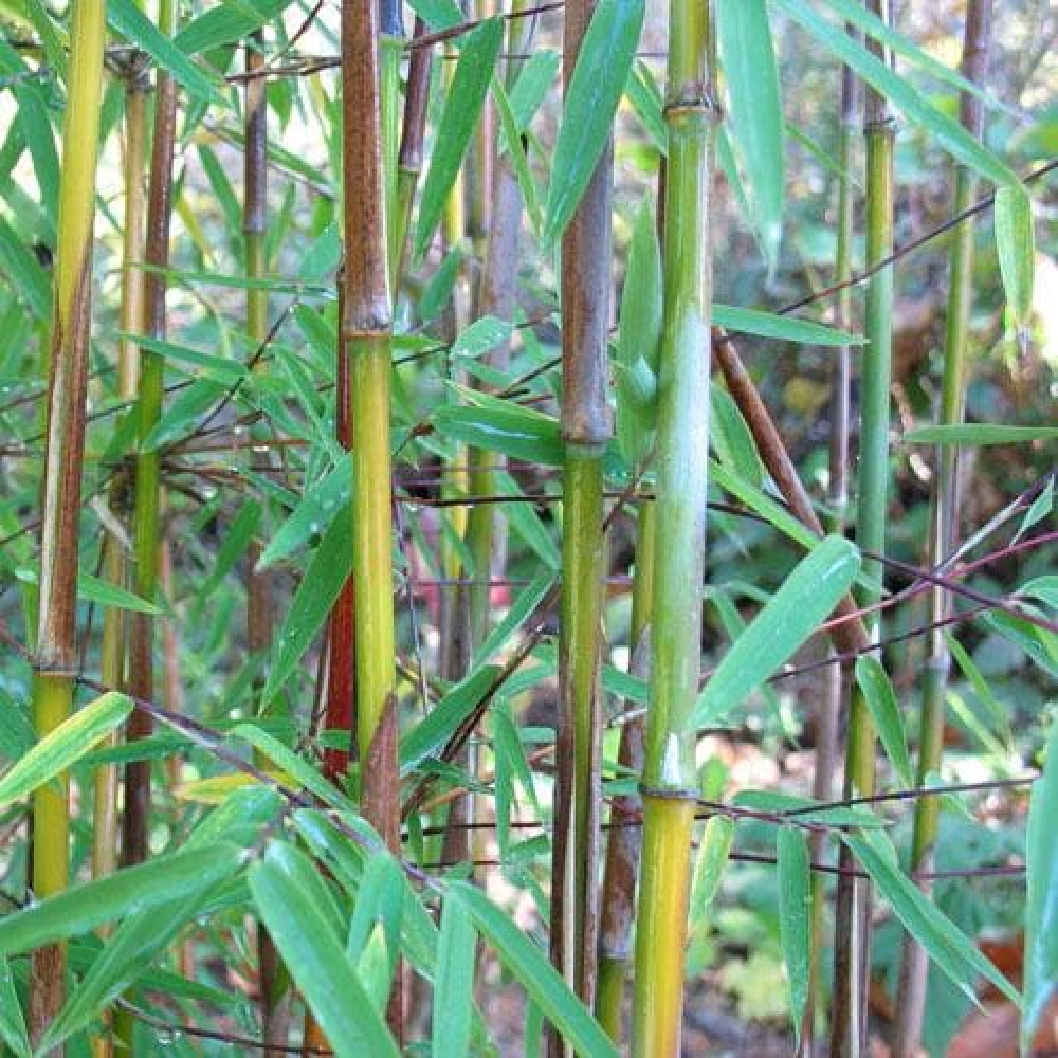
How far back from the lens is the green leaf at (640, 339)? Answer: ~73.4 cm.
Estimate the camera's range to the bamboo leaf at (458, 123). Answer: ~83.6 cm.
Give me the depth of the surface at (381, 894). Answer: ~68.7 cm.
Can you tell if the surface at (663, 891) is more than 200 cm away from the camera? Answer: No.
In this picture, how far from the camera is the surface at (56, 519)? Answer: ~77.1 cm.
